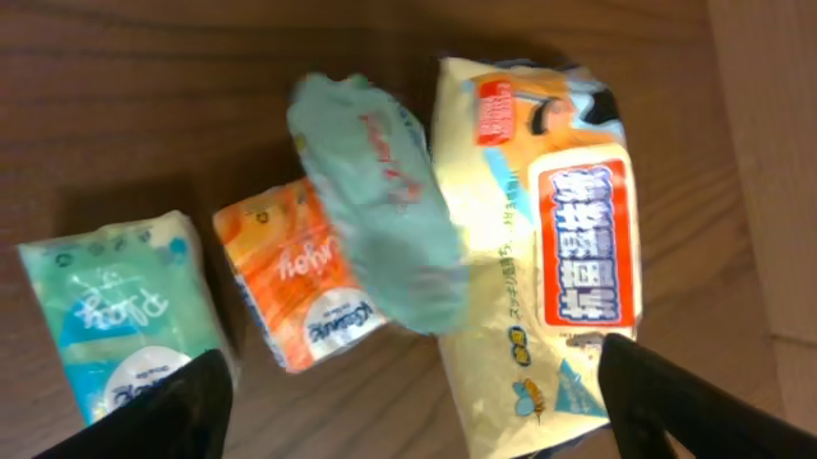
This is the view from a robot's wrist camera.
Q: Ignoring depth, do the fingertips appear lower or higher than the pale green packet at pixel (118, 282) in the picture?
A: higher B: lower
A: B
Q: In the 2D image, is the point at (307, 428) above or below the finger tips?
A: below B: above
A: A
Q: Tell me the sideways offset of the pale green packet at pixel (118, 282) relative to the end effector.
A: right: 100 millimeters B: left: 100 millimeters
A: B
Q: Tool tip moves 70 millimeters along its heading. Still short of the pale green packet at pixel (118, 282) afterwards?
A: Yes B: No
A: B
